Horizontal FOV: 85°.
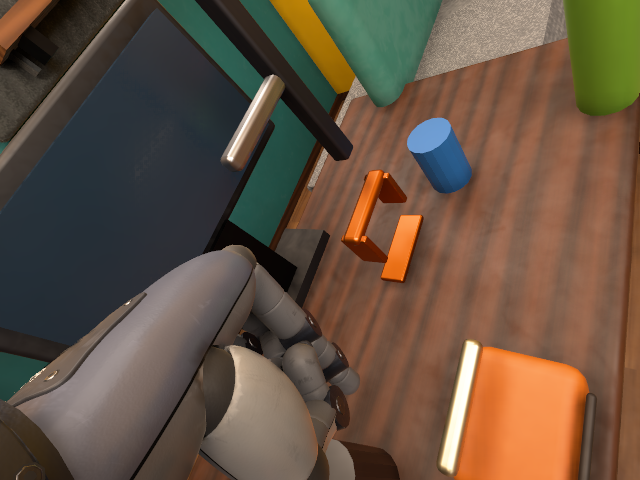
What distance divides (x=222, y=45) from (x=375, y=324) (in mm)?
1749

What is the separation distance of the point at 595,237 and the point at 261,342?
477 millimetres

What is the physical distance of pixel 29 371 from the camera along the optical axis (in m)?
1.267

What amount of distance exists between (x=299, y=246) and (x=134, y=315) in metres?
0.656

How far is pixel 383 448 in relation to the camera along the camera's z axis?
0.479m

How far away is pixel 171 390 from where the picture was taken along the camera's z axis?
0.252 feet

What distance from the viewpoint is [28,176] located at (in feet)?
1.287

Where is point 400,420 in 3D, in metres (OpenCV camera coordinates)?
(0.111, 0.249, 0.483)

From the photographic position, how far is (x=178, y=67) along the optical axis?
20.05 inches

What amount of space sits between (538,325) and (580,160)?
0.257m

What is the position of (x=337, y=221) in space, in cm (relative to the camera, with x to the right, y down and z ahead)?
(3.8, -4.0, 75.5)

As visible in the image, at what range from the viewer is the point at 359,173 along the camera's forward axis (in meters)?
0.790

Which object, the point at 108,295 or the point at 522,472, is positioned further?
the point at 108,295

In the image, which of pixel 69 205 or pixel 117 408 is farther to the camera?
pixel 69 205

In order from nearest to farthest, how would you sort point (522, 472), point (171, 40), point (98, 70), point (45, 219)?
point (522, 472)
point (45, 219)
point (98, 70)
point (171, 40)

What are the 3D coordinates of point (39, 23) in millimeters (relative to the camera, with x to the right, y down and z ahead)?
(-946, -731, 1184)

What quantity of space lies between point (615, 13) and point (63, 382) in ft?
1.960

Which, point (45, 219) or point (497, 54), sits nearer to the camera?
point (45, 219)

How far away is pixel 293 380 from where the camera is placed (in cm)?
14.3

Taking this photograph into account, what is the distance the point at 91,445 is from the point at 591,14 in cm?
59.1

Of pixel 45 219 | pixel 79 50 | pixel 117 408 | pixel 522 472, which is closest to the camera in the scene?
pixel 117 408

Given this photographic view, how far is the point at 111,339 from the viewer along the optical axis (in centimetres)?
8.4

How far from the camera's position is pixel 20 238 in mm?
388
